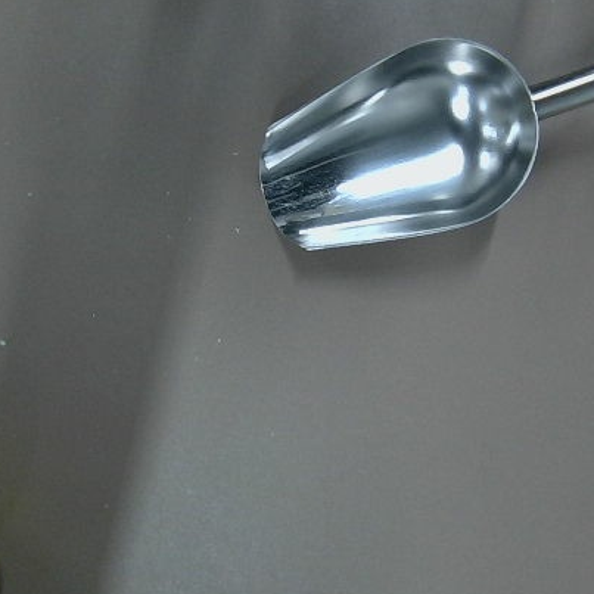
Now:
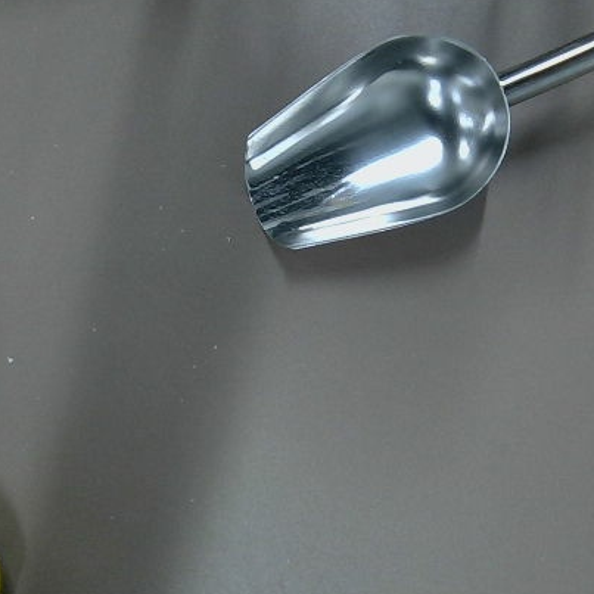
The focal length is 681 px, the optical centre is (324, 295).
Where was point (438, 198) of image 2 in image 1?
[457, 209]
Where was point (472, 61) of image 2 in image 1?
[504, 71]
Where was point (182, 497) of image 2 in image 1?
[177, 488]
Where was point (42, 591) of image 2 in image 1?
[31, 576]
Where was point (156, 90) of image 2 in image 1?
[168, 68]
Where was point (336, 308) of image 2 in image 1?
[343, 309]
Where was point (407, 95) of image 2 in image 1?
[433, 100]
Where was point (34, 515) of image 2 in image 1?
[25, 500]
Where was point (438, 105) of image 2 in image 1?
[464, 114]
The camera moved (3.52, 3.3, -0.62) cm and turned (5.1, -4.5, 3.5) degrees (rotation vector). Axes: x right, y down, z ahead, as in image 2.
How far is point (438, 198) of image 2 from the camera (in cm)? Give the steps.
Same point in image 1: (457, 209)
Lens distortion: small
Without the rotation = (457, 209) rotated by (-5.1, 4.5, -3.5) degrees = (508, 259)
Parallax in x = 508 - 438 = 70 px
Pixels from centre = 508 - 324 = 184 px
Depth = (focal length · move right - pixels from centre · move ahead) / parallax = (681 · 3.52 - 184 · (-0.62)) / 70 = (2397.12 - (-114.08)) / 70 = 2511.2 / 70 = 35.9 cm
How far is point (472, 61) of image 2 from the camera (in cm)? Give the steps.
Same point in image 1: (504, 71)
Lens distortion: small
Without the rotation = (504, 71) rotated by (-5.1, 4.5, -3.5) degrees = (545, 120)
Parallax in x = 545 - 472 = 73 px
Pixels from centre = 545 - 324 = 221 px
Depth = (focal length · move right - pixels from centre · move ahead) / parallax = (681 · 3.52 - 221 · (-0.62)) / 73 = (2397.12 - (-137.02)) / 73 = 2534.14 / 73 = 34.7 cm
